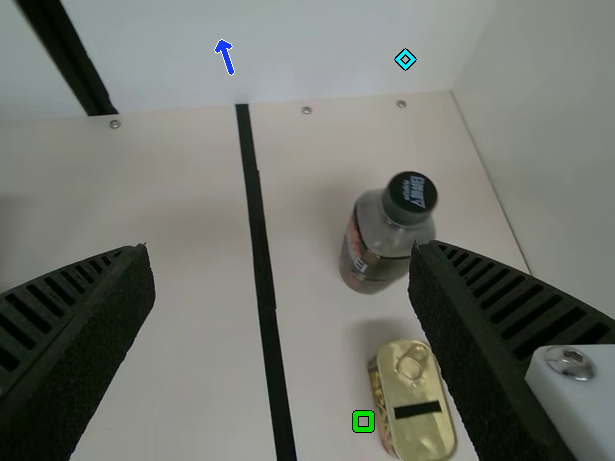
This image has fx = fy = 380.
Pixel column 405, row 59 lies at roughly 504 millimetres from the camera.
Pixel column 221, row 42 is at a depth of 437 millimetres.
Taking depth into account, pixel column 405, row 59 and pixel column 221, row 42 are 241 millimetres apart.
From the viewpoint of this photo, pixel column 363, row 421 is 359 millimetres away.
